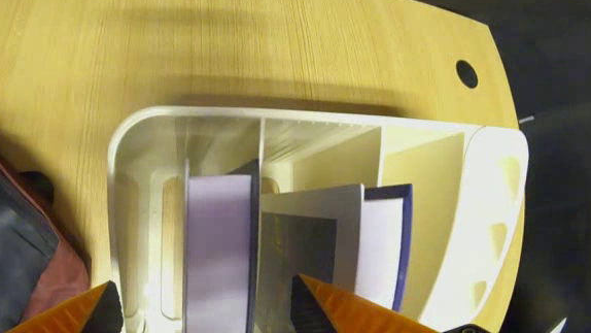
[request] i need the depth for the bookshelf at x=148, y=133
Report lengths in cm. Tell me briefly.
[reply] The depth of the bookshelf at x=148, y=133 is 20.2 centimeters.
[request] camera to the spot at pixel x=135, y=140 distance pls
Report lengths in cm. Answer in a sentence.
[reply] The spot at pixel x=135, y=140 is at a depth of 19.9 centimeters.
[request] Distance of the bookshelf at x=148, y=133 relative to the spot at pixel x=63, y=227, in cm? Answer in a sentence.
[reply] In the real scene, the spot at pixel x=63, y=227 and the bookshelf at x=148, y=133 are separated by 23.1 centimeters, point to point.
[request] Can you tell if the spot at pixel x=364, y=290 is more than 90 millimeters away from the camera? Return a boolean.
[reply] true
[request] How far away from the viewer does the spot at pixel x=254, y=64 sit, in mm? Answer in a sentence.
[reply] Relative to the camera, the spot at pixel x=254, y=64 sits at a depth of 399 millimeters.
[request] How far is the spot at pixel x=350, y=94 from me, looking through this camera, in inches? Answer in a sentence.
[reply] The distance from the camera to the spot at pixel x=350, y=94 is 17.2 inches.
